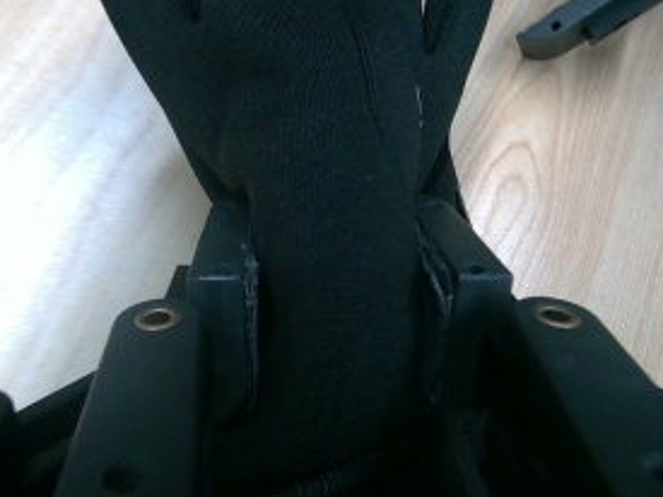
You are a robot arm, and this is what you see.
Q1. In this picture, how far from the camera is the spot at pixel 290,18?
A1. 3.2 inches

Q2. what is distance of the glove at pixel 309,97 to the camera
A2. 3.3 inches

